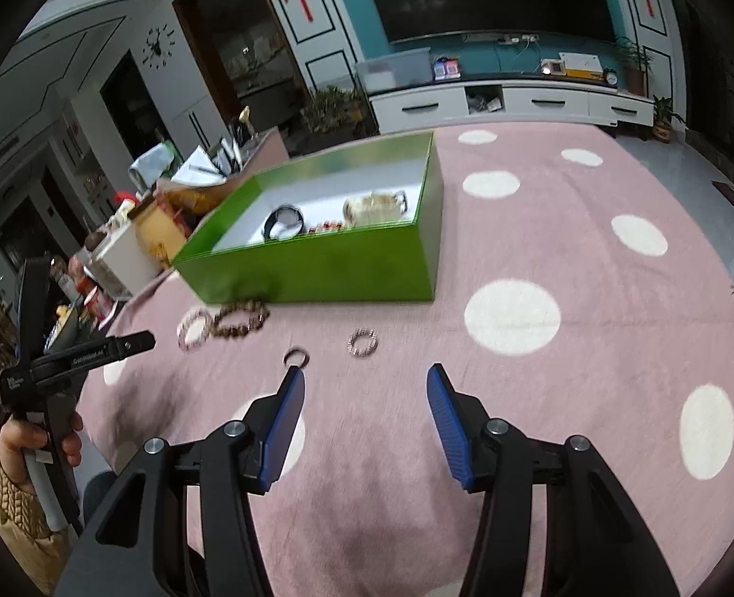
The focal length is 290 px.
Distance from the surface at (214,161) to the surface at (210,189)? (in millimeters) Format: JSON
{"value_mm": 98}
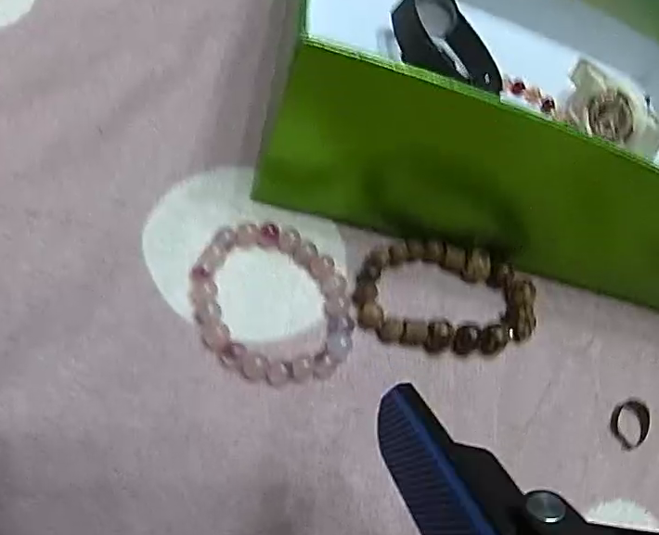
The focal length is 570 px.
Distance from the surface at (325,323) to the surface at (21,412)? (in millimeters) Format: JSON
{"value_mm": 99}
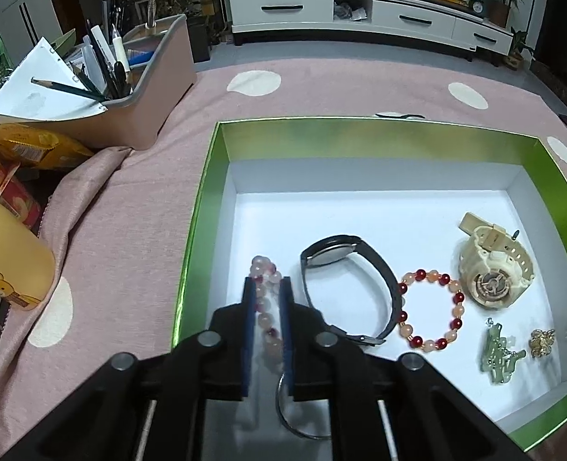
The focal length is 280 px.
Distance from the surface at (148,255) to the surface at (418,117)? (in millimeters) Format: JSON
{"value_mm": 321}
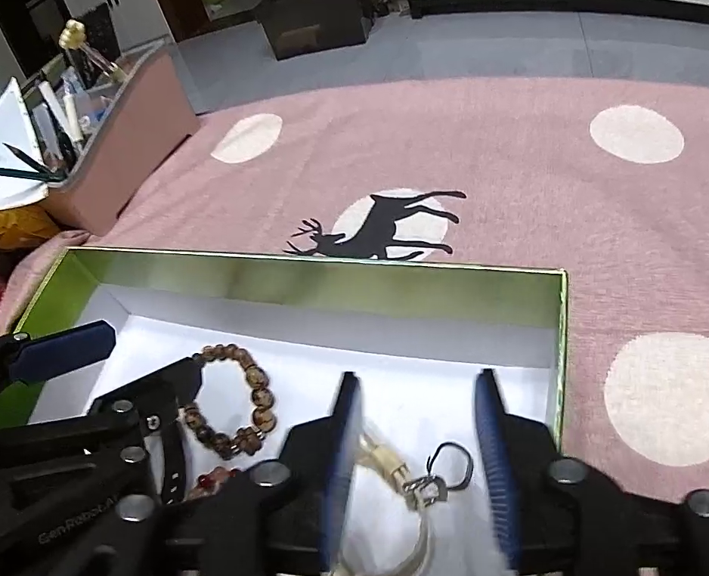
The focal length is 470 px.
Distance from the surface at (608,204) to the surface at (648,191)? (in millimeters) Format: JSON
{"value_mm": 31}
